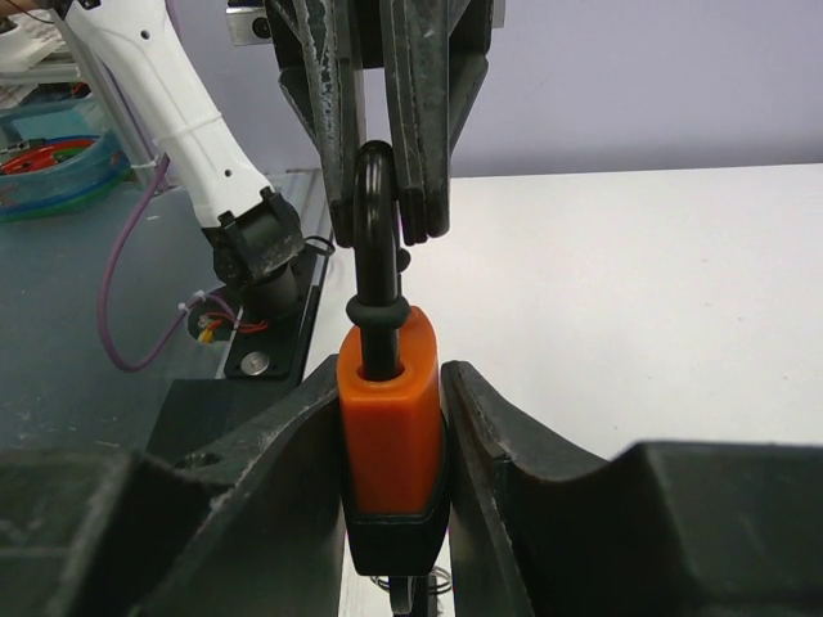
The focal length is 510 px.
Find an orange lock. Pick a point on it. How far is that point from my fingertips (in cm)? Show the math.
Where the fingertips would meet: pixel (399, 367), depth ≈ 14.9 cm
Orange lock: pixel (392, 424), depth ≈ 9.1 cm
Ahead = object depth - fingertip depth = 9.1 - 14.9 = -5.8 cm
Right of the fingertips ≈ 0.0 cm
Down from the fingertips ≈ 0.3 cm
Straight-line distance = sqrt(ahead^2 + right^2 + down^2) = sqrt((-5.8)^2 + 0.0^2 + 0.3^2) = 5.8 cm
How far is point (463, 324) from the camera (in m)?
0.551
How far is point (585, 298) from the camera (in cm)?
56.2
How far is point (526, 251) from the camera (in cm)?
62.3
